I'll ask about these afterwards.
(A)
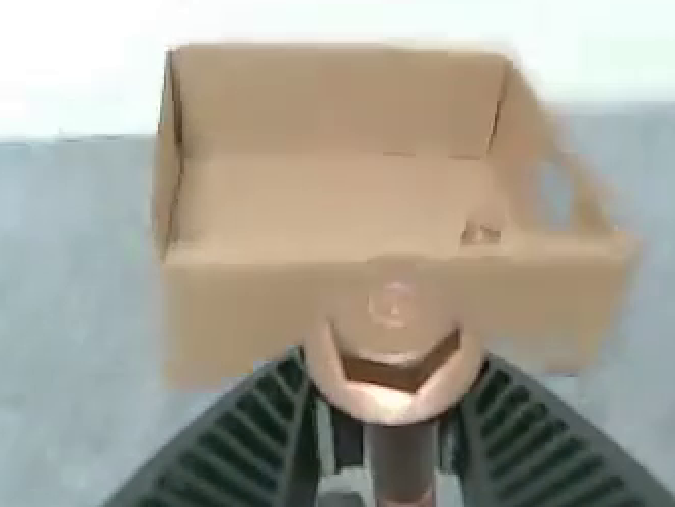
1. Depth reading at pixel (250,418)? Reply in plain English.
The depth of pixel (250,418) is 11.1 centimetres.
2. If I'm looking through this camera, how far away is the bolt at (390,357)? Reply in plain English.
The camera sees the bolt at (390,357) at a depth of 11.1 centimetres.
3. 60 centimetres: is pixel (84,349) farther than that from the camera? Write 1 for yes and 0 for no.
0
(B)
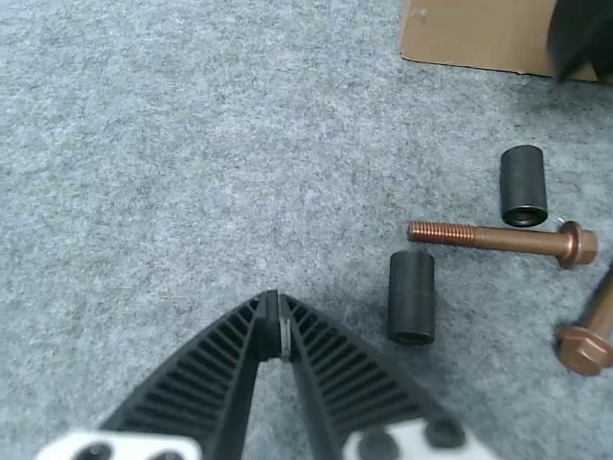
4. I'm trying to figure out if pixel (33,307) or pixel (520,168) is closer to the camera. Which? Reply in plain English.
Of pixel (520,168) and pixel (33,307), the one nearer the lens is pixel (33,307).
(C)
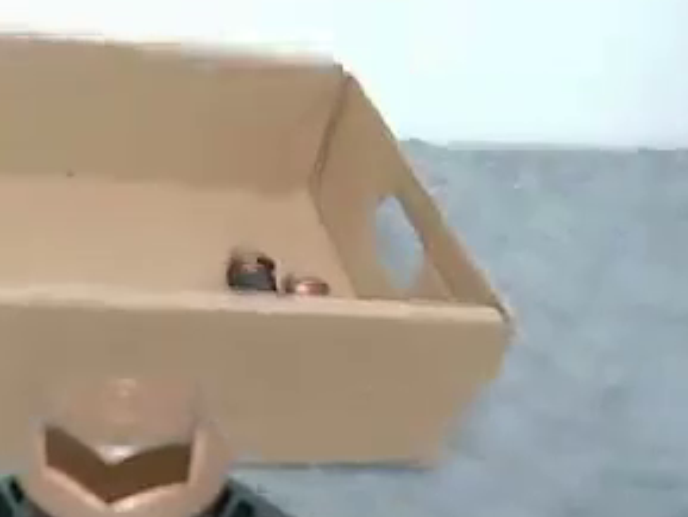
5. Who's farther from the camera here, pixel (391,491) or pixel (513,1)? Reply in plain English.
As for pixel (391,491) and pixel (513,1), the farther away is pixel (513,1).
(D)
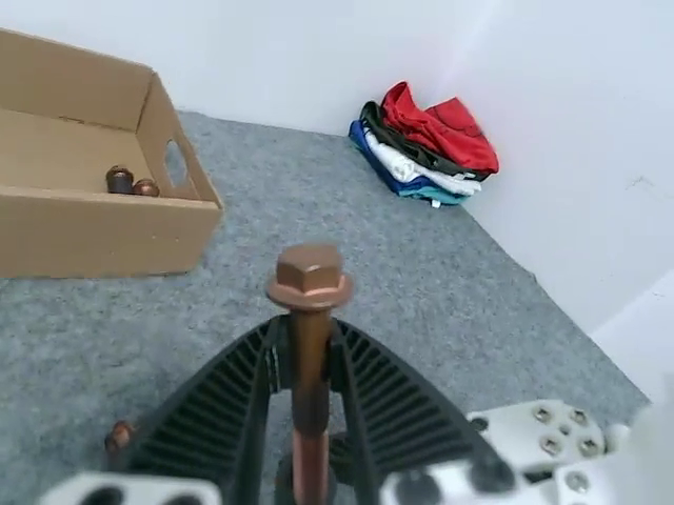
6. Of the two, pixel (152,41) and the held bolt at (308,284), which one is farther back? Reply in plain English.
When pixel (152,41) and the held bolt at (308,284) are compared by camera distance, the farther is pixel (152,41).
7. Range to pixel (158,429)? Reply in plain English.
The camera sees pixel (158,429) at a depth of 8.4 centimetres.
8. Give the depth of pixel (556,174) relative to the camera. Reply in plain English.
The depth at pixel (556,174) is 61.7 centimetres.
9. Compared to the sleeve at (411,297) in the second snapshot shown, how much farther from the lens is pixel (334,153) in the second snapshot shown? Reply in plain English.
The depth offset of pixel (334,153) in the second snapshot shown relative to the sleeve at (411,297) in the second snapshot shown is 2.5 centimetres.
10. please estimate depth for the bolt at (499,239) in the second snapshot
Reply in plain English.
The camera is separated from the bolt at (499,239) in the second snapshot by 14.9 centimetres.
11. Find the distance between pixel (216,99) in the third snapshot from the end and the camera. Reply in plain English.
The camera is separated from pixel (216,99) in the third snapshot from the end by 17.0 centimetres.
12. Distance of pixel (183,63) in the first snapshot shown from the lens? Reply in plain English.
The image puts pixel (183,63) in the first snapshot shown at a depth of 43.5 centimetres.
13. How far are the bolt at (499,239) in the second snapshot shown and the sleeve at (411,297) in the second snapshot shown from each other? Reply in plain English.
distance from the bolt at (499,239) in the second snapshot shown to the sleeve at (411,297) in the second snapshot shown is roughly 3.9 centimetres
